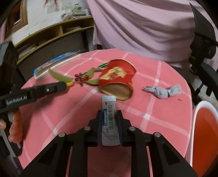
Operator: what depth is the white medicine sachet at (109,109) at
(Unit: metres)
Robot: 0.125 metres.
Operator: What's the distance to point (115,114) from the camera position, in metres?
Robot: Approximately 0.119 metres.
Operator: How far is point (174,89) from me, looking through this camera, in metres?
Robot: Somewhere near 0.131 metres.
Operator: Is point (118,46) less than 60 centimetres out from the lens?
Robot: no
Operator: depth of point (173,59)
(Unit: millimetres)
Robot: 649 millimetres.
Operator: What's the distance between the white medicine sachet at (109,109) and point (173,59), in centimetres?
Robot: Somewhere around 95.0 centimetres.
